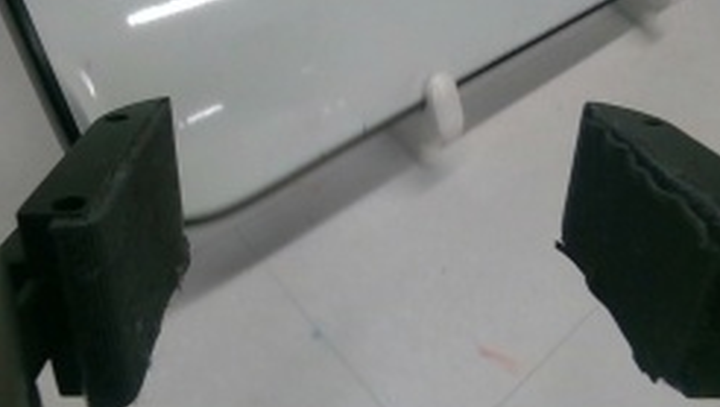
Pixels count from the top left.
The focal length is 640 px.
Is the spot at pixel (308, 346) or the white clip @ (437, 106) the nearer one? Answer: spot at pixel (308, 346)
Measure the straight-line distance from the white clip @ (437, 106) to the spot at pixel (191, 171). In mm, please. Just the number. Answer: 89
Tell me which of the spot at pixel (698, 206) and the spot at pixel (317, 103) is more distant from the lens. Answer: spot at pixel (317, 103)
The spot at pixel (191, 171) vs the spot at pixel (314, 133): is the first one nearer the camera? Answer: yes
